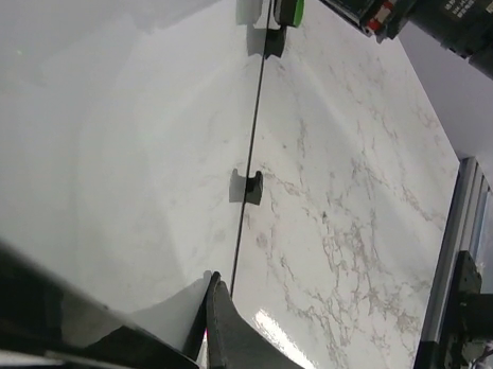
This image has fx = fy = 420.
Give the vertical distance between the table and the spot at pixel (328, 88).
Its height is 0.000 m.
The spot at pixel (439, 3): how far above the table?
It's 0.139 m up.
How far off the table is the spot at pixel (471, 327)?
It's 0.025 m up.
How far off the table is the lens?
The camera is at 0.232 m.
